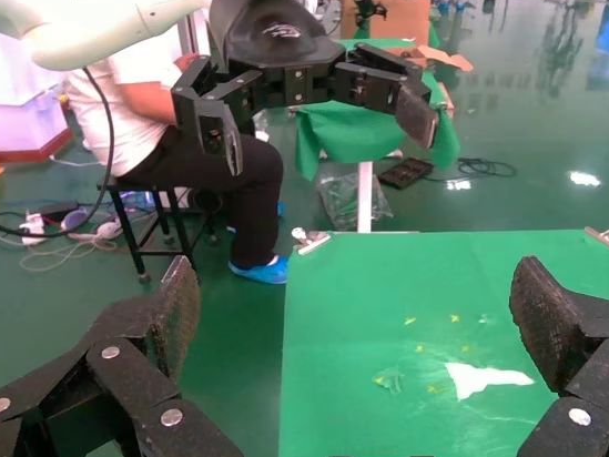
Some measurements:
Question: depth of point (297, 270)
Answer: About 85.6 centimetres.

Question: distance point (430, 298) and point (297, 270)
Answer: They're about 23.4 centimetres apart.

Question: Estimate, in the real 3D scene, the distance from point (516, 259) to point (146, 205).
Answer: They're about 168.5 centimetres apart.

Question: Find the depth of point (476, 325).
Answer: The depth is 71.5 centimetres.

Question: Depth to point (430, 298), please.
Answer: 77.3 centimetres.

Question: If I'm looking through this camera, how far away is point (146, 205)?
Answer: 214.5 centimetres, roughly.

